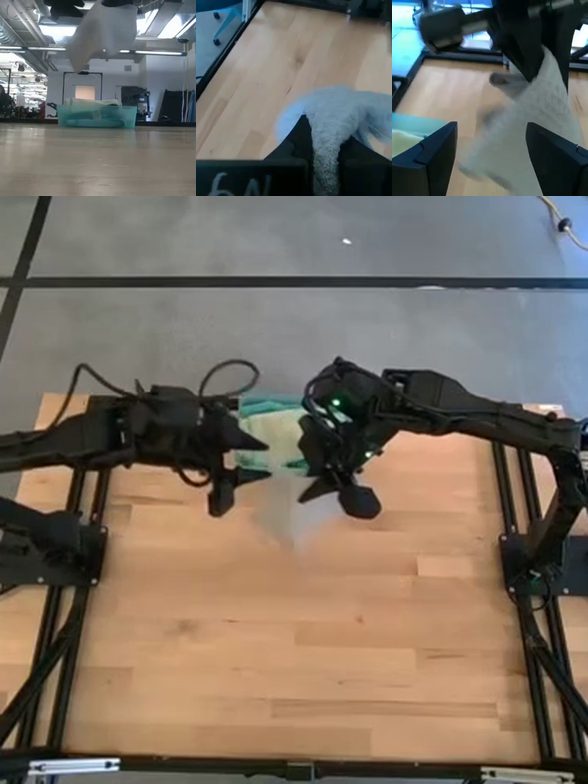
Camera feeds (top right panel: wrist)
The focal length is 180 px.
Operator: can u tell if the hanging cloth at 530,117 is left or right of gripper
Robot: right
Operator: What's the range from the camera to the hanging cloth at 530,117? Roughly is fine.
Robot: ~6 inches
